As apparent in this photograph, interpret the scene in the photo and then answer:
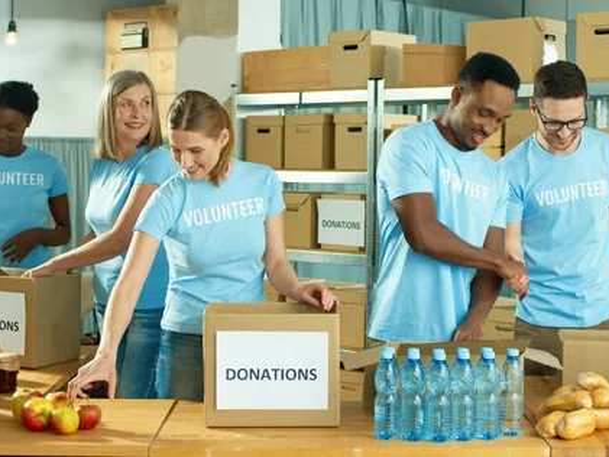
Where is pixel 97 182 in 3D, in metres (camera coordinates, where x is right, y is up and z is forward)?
(-0.66, 0.14, 3.76)

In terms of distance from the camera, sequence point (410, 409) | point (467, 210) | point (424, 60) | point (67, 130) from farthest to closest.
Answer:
point (67, 130), point (424, 60), point (467, 210), point (410, 409)

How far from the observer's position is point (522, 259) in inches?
145

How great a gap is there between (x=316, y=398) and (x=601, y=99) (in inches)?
116

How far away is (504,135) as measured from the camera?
5.60 metres

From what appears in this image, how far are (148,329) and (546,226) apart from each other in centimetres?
126

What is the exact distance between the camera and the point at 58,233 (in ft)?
14.5

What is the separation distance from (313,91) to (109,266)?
8.63 ft

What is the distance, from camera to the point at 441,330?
10.9ft

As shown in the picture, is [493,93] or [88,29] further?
[88,29]

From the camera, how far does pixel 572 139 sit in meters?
3.67

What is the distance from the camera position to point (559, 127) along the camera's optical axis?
11.8ft

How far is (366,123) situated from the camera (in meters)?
5.90

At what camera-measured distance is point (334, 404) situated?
9.42 feet

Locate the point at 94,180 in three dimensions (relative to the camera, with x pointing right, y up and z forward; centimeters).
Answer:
(-67, 15, 379)

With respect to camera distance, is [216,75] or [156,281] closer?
[156,281]

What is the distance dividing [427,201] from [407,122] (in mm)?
2847

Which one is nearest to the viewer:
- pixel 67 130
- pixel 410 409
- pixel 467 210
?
pixel 410 409

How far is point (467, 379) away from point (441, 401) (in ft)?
0.26

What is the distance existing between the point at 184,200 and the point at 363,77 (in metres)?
2.94

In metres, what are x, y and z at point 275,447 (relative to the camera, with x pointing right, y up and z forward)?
(-0.07, -0.50, 2.71)

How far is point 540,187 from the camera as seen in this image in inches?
144

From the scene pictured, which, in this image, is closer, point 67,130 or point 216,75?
point 216,75
